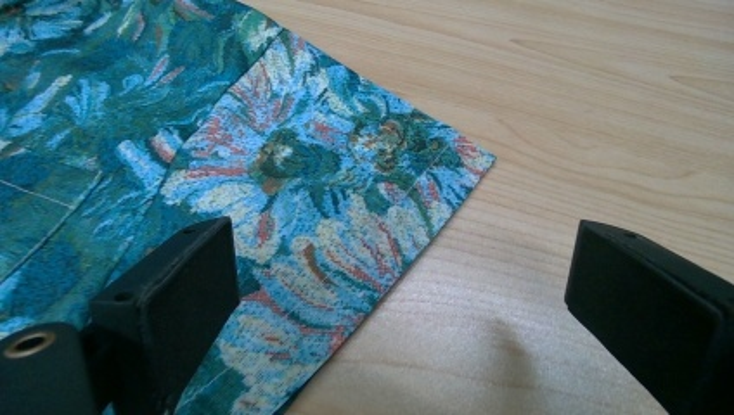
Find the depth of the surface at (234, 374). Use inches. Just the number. 4.1
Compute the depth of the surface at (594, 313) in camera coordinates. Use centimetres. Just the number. 8.3
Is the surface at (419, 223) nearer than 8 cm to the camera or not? No
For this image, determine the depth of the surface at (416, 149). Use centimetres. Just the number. 15.0
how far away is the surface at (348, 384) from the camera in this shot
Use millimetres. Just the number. 106
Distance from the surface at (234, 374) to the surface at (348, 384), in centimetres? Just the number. 3.2
